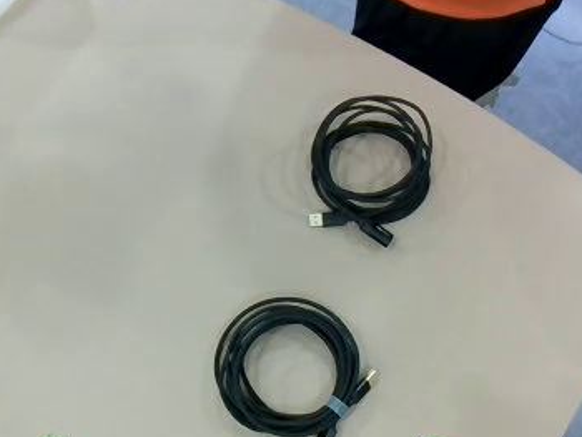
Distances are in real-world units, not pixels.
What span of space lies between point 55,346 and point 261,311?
0.204 meters

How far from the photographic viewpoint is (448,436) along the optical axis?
20.07 inches

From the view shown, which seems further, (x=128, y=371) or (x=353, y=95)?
(x=353, y=95)

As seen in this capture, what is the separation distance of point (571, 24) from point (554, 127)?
0.454 m

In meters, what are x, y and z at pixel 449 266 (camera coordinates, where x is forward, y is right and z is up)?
(0.573, 0.155, -0.044)

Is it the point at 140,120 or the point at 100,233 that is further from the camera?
the point at 140,120

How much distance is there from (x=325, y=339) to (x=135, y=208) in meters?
0.232

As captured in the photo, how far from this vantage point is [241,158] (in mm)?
620

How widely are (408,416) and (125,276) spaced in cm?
29.9

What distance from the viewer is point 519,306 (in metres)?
0.558

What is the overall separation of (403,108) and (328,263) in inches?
7.73

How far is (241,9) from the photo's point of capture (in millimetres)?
703

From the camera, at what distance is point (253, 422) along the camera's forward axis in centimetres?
49.8

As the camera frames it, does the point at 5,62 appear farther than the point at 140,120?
Yes

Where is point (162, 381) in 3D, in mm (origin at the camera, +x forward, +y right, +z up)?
(529, -117, -148)

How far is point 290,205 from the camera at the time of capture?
23.57 inches

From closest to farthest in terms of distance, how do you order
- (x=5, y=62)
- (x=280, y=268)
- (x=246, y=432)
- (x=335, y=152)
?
(x=246, y=432) < (x=280, y=268) < (x=335, y=152) < (x=5, y=62)

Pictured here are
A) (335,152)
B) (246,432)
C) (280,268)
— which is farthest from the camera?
(335,152)

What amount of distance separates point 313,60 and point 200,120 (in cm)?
14.6

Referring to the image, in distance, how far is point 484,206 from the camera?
1.967 feet

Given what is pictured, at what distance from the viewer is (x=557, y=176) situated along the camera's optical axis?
0.615 meters

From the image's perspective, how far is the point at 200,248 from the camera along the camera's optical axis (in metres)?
0.581

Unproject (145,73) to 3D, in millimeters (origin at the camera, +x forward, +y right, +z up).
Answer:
(666, -162, 168)
